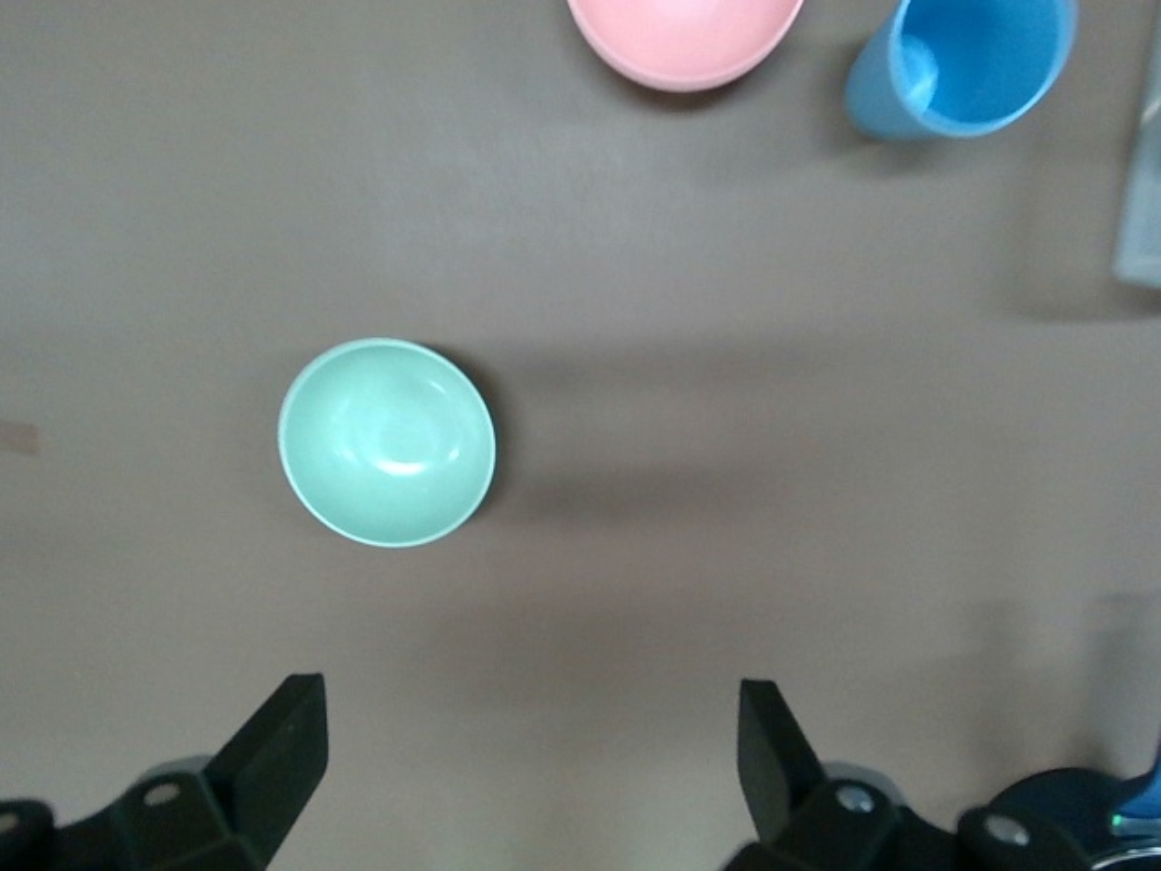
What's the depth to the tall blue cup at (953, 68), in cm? 40.7 centimetres
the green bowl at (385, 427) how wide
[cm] 13.8 centimetres
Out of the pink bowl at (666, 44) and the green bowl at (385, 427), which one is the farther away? the green bowl
